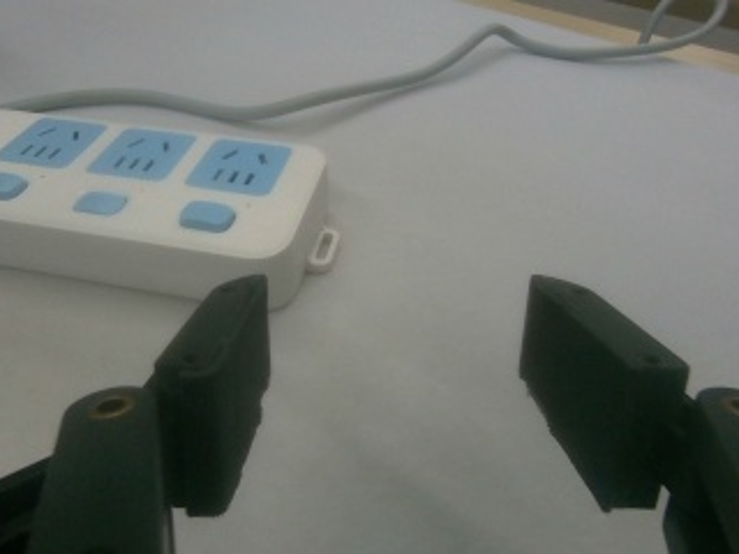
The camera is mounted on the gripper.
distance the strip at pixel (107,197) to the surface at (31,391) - 7 cm.
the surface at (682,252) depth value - 22 cm.
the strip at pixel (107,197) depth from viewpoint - 18 cm.
